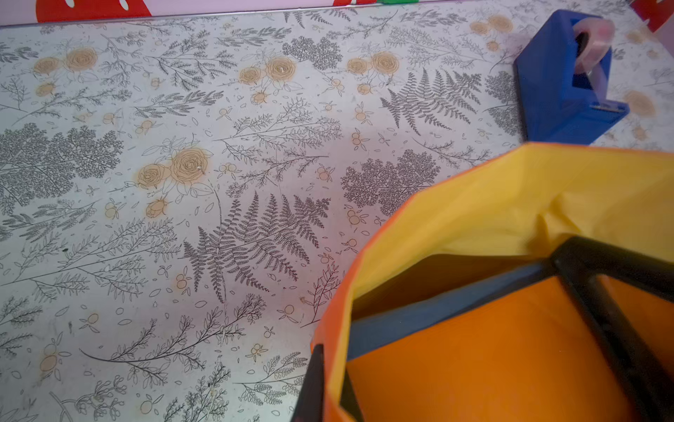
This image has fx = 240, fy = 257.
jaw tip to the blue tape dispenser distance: 37.3 cm
